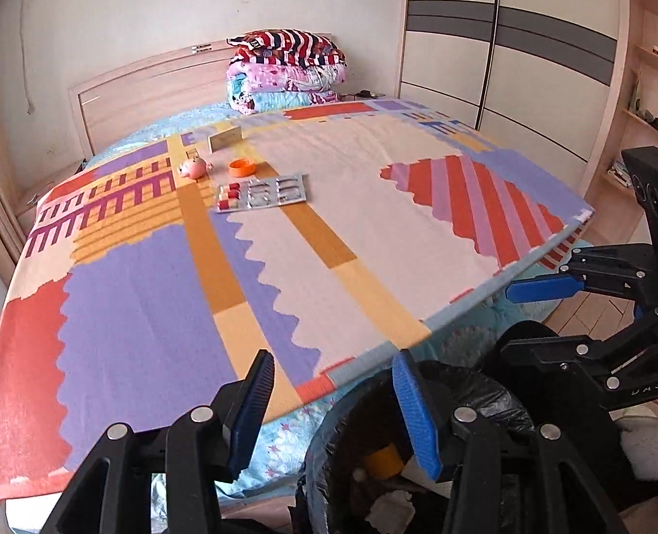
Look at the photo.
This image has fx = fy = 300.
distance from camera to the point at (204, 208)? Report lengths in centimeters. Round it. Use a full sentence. From the lens, the point at (204, 208) is about 27 cm away.
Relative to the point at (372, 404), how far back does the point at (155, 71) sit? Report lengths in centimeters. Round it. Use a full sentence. The point at (155, 71) is farther from the camera than the point at (372, 404) by 104 cm.
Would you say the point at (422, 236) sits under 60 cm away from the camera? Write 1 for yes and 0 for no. 1
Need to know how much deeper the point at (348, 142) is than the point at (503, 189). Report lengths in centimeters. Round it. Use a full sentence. The point at (348, 142) is more remote from the camera than the point at (503, 189) by 6 cm.
